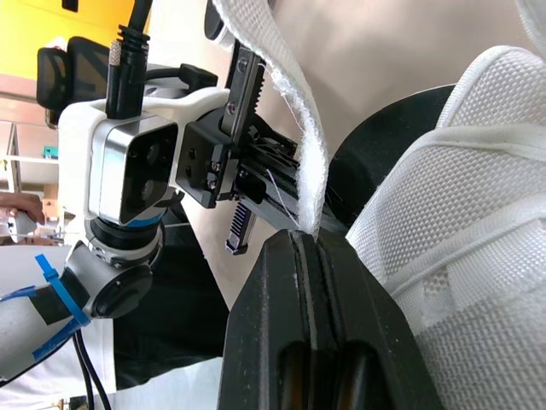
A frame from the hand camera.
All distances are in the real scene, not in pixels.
### Between the spot at <302, 98> and the spot at <528, 136>, how far is it?
5.9 cm

### Between the spot at <383, 126> and the spot at <289, 235>, how far is it?
8.5 cm

### Between the spot at <251, 194> and the spot at <65, 164>, how far is it?
8.0 cm

### Where along the depth axis is the spot at <446, 309>, counting from the camera?
7.3 cm

### Where along the depth axis is the spot at <383, 126>, counting from the camera?
14.4 cm

### Give me the range from the camera to the spot at <65, 164>.
12.9 cm

### Looking at this photo, what's the depth of the spot at <302, 98>?
8.6 cm

